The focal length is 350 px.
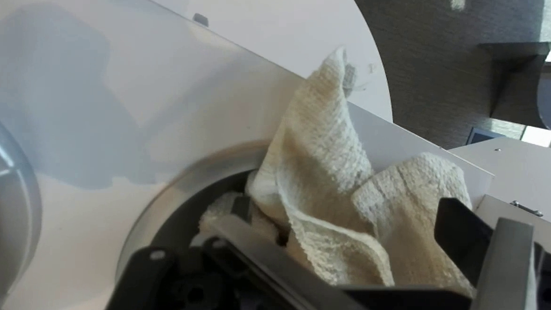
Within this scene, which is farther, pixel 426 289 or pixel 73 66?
pixel 73 66

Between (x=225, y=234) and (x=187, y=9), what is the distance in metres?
0.523

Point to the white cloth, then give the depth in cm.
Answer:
(321, 140), 14.8 cm

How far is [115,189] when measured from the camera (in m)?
0.162

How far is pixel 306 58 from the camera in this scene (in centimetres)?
62.6

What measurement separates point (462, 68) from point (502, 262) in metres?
1.779

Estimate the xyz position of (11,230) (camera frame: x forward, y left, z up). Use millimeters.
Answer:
(148, 112, -32)

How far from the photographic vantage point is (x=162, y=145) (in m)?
0.162

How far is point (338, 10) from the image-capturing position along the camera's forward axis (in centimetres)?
61.8

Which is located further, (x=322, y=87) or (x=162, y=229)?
(x=162, y=229)

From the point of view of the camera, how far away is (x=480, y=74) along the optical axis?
1657 millimetres

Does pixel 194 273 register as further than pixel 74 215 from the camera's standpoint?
No

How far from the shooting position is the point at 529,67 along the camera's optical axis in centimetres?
163.8

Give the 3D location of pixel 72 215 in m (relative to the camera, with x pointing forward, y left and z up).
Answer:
(0.160, 0.093, -0.028)

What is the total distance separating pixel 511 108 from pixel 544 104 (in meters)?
0.152

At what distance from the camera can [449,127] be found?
1.703 meters

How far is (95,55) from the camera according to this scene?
5.70 inches

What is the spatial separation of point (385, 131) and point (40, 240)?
181 mm

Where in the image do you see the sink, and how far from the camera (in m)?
(144, 229), 0.170 m
